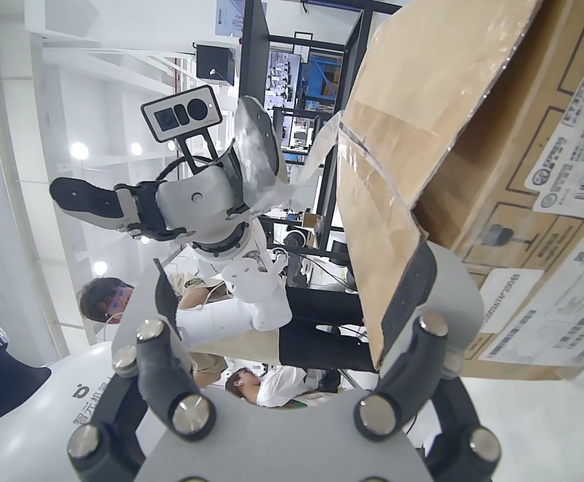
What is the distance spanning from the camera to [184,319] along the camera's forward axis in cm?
59.7

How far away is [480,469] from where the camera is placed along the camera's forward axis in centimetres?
5.4

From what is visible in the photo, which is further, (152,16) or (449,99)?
(152,16)

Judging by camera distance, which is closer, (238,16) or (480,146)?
(480,146)

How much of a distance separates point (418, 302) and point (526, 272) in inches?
3.42

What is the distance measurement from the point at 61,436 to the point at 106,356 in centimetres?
13.5

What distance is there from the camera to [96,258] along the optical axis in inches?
160.37

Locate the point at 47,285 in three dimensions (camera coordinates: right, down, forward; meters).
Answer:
(-3.528, 0.650, 3.498)

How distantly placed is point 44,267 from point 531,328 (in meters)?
4.928

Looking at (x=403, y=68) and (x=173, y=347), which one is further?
(x=403, y=68)

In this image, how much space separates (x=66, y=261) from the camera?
3.444 meters

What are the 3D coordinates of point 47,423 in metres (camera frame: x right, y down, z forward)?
(-0.303, 0.226, 0.291)

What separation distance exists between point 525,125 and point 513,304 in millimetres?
98

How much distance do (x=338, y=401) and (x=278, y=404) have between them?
1.395 m

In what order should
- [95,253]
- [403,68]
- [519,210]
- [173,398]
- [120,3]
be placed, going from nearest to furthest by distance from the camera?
[173,398] < [519,210] < [403,68] < [120,3] < [95,253]

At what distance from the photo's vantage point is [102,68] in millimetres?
3539

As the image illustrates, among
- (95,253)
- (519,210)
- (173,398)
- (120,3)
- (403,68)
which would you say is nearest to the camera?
(173,398)

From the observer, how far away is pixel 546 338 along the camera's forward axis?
14.4cm

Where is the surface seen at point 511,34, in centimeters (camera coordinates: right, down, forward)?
(7.8, -7.3, 7.5)

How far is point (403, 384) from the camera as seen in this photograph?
2.50 inches

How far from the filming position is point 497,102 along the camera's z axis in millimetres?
91

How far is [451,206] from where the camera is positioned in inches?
4.48
